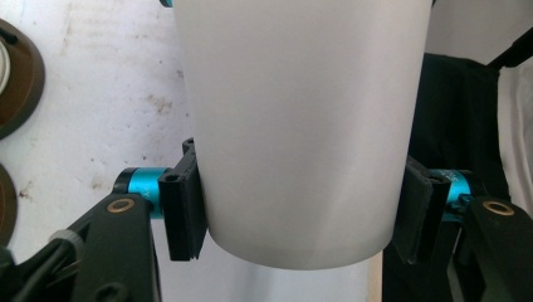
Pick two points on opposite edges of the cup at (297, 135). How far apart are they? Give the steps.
Real span ≈ 5.7 cm
Endpoints: (194, 135), (409, 135)
Span in the image = 409 - 194 = 215 px
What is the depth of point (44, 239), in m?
0.192
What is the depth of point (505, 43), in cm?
100.4
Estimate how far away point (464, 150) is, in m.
0.354
